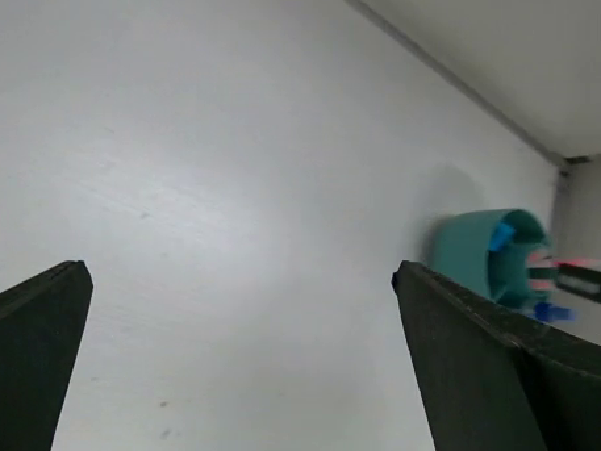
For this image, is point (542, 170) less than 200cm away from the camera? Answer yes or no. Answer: Yes
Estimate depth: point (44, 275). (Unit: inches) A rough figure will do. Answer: 5in
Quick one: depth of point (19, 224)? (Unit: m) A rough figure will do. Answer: 0.40m
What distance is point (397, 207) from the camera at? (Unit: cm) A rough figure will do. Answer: 66cm
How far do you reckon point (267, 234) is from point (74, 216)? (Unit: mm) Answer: 196mm
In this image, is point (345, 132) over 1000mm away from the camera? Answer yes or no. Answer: No
